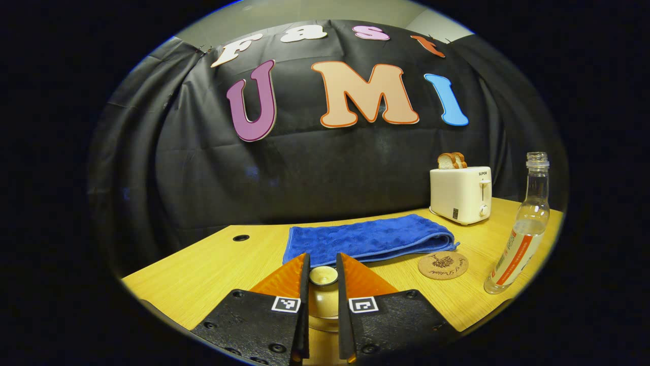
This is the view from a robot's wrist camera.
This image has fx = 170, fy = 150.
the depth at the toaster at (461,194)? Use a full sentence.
The camera sees the toaster at (461,194) at a depth of 289 mm.
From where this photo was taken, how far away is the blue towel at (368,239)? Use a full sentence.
The blue towel at (368,239) has a depth from the camera of 286 mm.
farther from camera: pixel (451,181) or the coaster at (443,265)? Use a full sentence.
Out of pixel (451,181) and the coaster at (443,265), the one further from the camera is pixel (451,181).
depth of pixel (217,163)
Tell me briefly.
Pixel (217,163) sits 512 mm from the camera.
